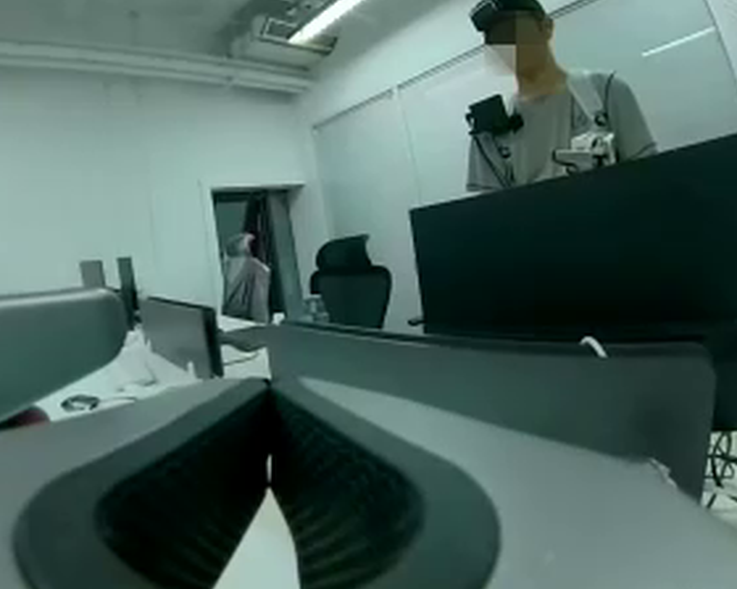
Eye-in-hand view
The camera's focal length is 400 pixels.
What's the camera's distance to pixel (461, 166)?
2.90 metres
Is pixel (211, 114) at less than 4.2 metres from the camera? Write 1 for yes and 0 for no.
1
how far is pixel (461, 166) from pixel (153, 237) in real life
2.57 metres
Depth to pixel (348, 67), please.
3.34 metres
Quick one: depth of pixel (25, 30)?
1.93 metres
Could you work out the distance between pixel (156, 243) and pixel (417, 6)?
2.98 metres
